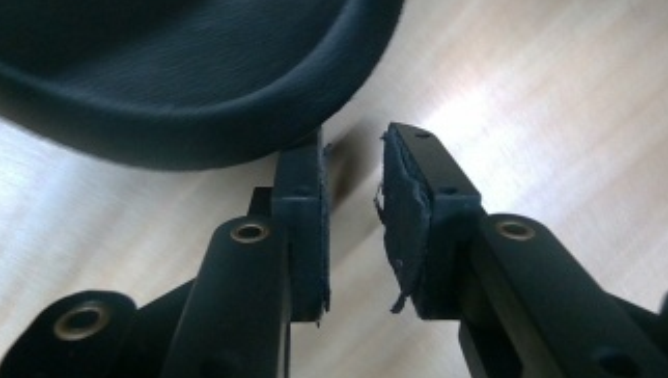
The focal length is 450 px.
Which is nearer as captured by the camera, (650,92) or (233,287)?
(233,287)

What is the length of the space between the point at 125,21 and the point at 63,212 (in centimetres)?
5.3

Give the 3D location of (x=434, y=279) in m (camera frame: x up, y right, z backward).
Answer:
(-0.016, 0.018, -0.082)

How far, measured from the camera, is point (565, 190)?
0.120 metres

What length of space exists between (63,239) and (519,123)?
0.122 meters

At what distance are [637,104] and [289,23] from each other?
3.75 inches

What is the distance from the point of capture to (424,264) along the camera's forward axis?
0.265ft

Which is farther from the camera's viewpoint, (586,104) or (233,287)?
(586,104)

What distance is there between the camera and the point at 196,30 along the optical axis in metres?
0.091

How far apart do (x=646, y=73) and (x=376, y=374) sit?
0.107 meters

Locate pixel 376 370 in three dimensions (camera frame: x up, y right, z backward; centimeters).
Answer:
(-4.7, 1.1, -11.9)

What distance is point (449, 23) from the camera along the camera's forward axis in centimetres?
11.7

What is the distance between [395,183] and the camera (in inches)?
3.64

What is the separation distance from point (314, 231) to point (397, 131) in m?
0.033

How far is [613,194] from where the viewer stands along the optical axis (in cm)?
12.1

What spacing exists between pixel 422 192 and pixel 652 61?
0.286 feet

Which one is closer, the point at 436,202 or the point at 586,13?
the point at 436,202

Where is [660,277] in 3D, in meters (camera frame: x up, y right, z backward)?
(-0.024, 0.088, -0.123)

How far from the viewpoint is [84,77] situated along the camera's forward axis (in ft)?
0.289

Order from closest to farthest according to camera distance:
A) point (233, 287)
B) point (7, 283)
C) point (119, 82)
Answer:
point (233, 287) < point (119, 82) < point (7, 283)

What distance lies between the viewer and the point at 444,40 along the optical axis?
0.383ft

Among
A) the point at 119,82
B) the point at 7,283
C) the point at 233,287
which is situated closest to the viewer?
the point at 233,287

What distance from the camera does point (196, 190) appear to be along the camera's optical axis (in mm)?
114
